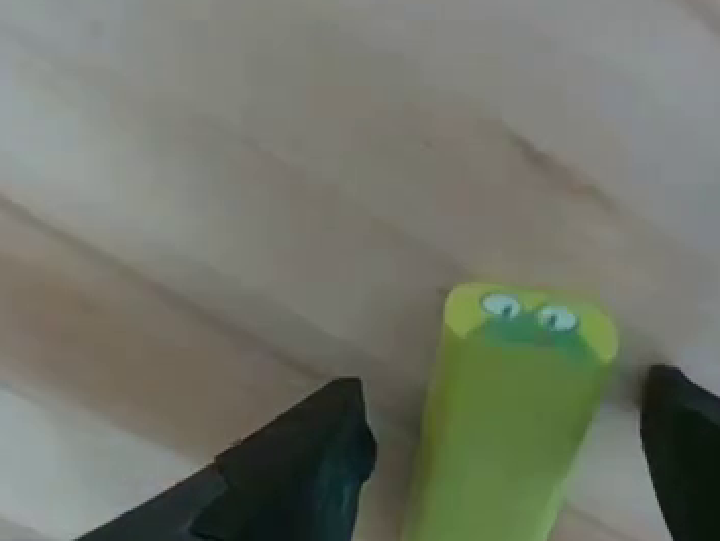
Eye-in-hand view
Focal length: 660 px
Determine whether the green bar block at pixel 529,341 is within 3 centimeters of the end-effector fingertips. Yes.
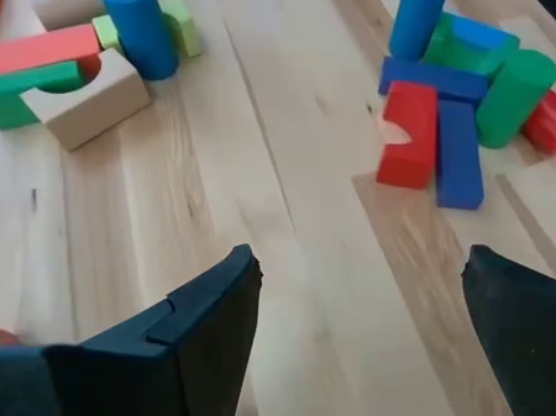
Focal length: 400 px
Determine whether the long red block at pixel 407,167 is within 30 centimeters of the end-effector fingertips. Yes.
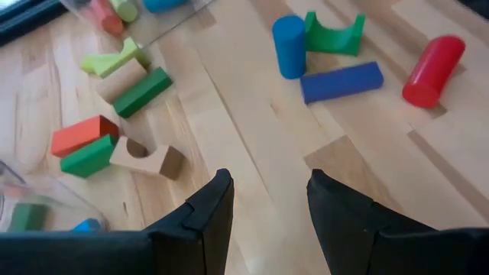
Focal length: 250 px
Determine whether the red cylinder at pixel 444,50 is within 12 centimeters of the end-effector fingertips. No.
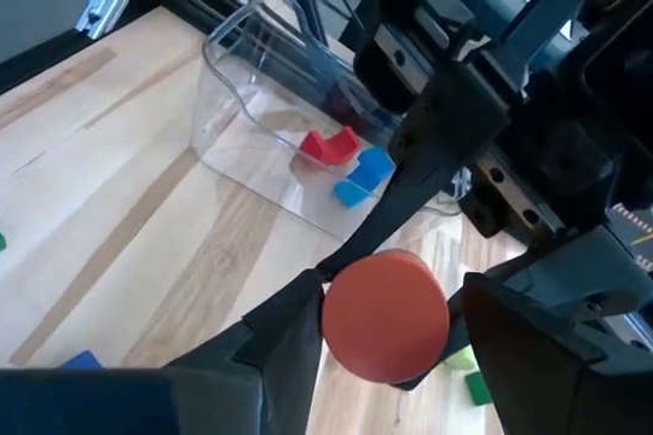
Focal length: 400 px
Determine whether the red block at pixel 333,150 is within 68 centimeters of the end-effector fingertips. Yes.
